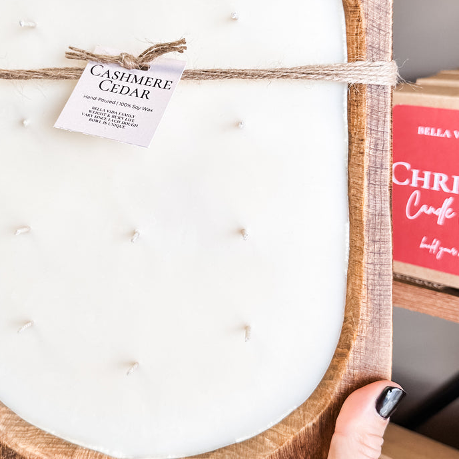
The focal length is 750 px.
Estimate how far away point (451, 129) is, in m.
0.43
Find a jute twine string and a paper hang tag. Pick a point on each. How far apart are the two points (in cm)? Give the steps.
Jute twine string: at (141, 62), depth ≈ 34.7 cm
Paper hang tag: at (121, 100), depth ≈ 34.9 cm
Difference in the image plane ≈ 2.0 cm
Depth difference = 34.9 − 34.7 = 0.2 cm
Distance = √(difference in the image plane² + depth difference²) = √(2.0² + 0.2²) = 2.0 cm
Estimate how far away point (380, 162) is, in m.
0.33
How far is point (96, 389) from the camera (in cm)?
38.1
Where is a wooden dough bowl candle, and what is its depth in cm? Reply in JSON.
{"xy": [180, 233], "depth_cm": 36.2}
